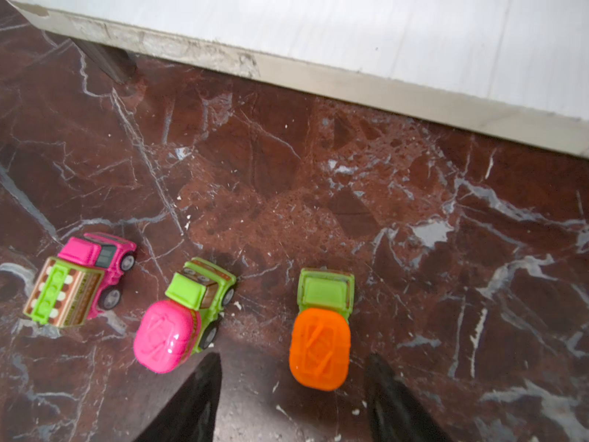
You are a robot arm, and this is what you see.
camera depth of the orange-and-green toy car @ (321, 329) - 0.106 metres
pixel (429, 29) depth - 0.104 metres
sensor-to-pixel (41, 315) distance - 0.126 metres
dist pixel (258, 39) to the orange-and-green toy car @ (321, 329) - 0.123 metres
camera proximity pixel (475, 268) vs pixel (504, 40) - Pixel (504, 40)
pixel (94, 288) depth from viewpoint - 0.139 metres
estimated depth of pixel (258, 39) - 0.113 metres
